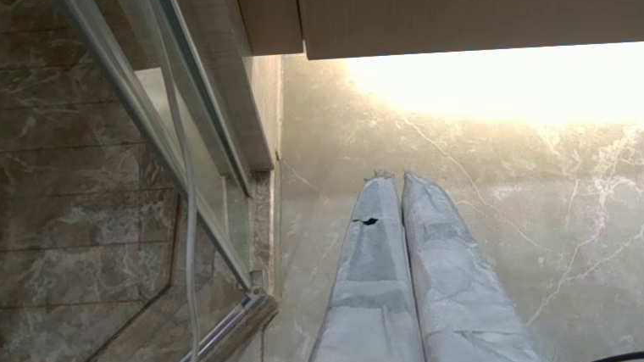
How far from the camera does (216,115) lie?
1.728ft

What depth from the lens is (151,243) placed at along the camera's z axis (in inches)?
25.28

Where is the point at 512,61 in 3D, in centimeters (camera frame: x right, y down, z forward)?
(27.6, -17.5, 81.7)

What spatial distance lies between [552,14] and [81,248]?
1.847 feet

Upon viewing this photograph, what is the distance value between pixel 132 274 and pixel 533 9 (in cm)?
50.4

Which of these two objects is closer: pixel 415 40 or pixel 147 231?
pixel 415 40

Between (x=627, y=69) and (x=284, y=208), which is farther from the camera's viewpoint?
(x=627, y=69)

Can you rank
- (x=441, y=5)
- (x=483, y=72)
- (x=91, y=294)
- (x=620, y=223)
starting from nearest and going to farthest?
1. (x=441, y=5)
2. (x=91, y=294)
3. (x=620, y=223)
4. (x=483, y=72)

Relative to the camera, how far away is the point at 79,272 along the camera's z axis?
620 millimetres

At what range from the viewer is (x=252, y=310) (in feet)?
1.920

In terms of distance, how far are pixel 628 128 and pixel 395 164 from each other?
336 mm

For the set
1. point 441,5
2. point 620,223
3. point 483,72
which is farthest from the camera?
point 483,72

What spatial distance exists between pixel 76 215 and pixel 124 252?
7.9cm

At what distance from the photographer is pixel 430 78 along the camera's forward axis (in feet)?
2.637

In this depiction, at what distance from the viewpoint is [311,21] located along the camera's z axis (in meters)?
0.540

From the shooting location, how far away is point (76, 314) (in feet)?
1.941

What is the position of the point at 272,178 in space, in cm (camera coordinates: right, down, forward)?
(-6.4, -0.2, 67.9)

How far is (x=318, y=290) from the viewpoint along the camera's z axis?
2.108 feet

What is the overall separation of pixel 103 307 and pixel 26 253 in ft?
0.386

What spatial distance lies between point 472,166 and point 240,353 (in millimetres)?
379

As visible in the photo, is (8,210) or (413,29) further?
(8,210)

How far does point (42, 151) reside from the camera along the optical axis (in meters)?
0.706

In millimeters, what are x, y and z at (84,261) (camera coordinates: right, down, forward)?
(-270, 92, 626)
